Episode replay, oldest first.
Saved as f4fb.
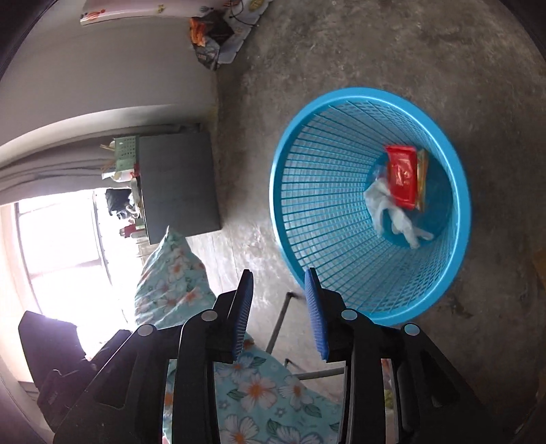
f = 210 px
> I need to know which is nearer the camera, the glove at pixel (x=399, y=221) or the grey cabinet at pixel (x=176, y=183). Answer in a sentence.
It's the glove.
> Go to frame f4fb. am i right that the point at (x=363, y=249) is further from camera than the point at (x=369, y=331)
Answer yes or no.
Yes
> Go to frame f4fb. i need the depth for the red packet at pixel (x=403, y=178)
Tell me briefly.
Depth: 28 cm.
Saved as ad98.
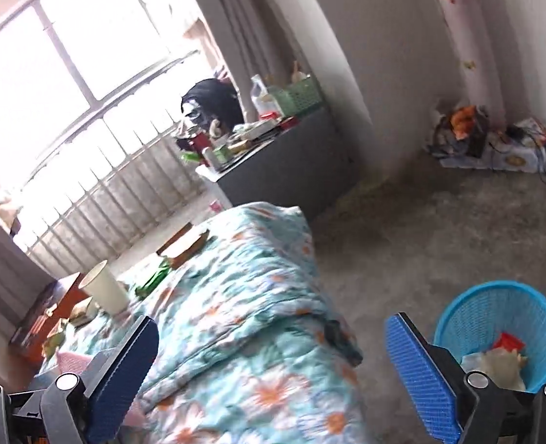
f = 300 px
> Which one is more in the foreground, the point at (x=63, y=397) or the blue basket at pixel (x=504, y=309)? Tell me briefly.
Should be the point at (x=63, y=397).
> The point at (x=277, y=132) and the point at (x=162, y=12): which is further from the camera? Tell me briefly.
the point at (x=162, y=12)
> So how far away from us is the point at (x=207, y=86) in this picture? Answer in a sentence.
It's roughly 155 cm from the lens.
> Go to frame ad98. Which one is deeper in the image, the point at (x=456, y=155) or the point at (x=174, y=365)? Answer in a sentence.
My answer is the point at (x=456, y=155).
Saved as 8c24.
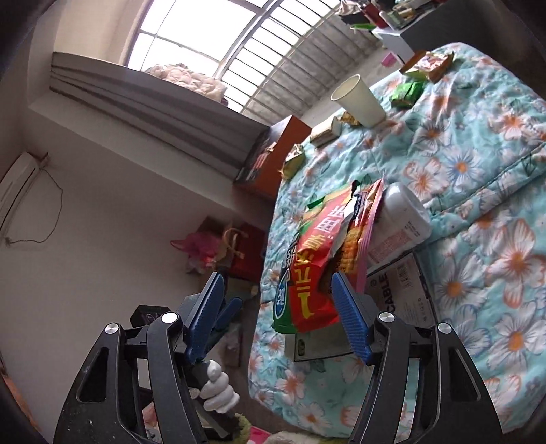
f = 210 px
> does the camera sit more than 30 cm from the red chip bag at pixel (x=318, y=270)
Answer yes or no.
No
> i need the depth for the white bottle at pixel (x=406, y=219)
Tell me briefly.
Maybe 16 cm.
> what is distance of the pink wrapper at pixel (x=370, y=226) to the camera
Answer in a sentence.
The depth is 17 cm.
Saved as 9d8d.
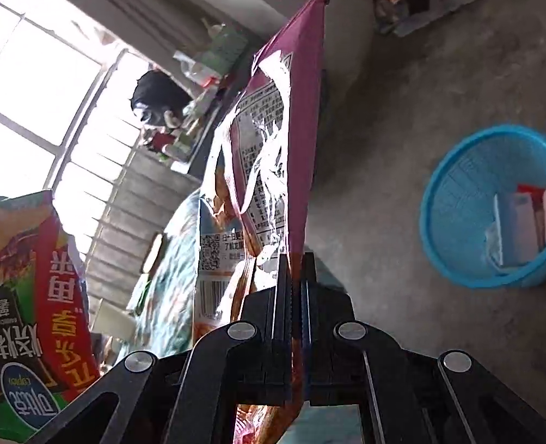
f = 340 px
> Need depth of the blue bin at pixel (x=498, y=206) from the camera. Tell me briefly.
50 cm from the camera.
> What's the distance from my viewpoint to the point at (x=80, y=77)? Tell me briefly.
Approximately 211 cm.
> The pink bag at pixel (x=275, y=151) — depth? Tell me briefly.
12 cm.
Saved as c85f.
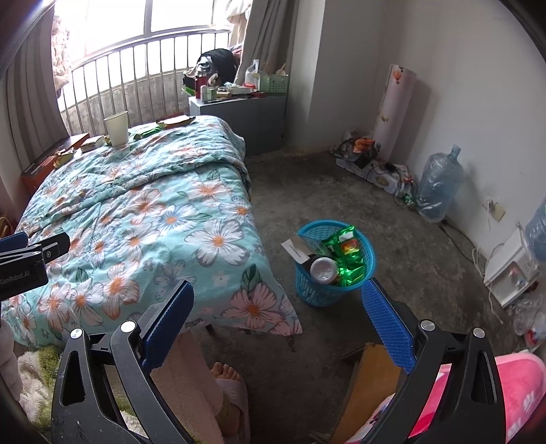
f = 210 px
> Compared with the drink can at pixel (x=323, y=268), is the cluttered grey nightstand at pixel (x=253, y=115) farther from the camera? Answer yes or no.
Yes
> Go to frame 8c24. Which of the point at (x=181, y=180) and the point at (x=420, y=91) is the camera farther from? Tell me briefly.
Farther: the point at (x=181, y=180)
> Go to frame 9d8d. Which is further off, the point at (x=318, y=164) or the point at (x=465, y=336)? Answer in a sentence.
The point at (x=318, y=164) is more distant.
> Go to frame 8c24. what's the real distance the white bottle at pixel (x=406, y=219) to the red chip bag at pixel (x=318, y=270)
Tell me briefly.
Looks like 9 cm.
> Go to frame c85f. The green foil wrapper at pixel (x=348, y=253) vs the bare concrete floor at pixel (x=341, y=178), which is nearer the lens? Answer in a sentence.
The closer one is the green foil wrapper.
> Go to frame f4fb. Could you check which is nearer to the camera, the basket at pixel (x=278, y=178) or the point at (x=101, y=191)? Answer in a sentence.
The basket at pixel (x=278, y=178) is the nearer one.
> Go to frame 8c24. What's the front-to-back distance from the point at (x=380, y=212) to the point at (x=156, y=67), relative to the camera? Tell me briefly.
Roughly 110 cm farther from the camera.
